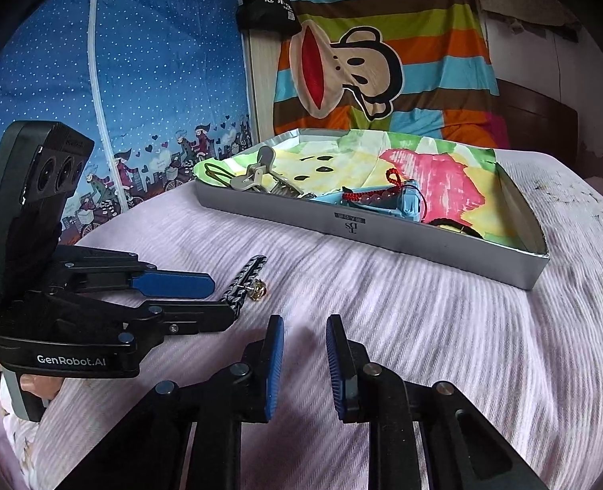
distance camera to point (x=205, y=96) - 84.2 cm.
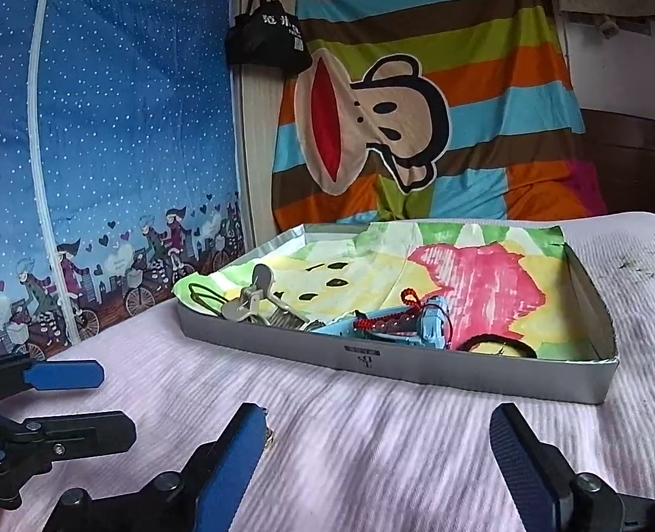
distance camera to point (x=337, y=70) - 143.7 cm.
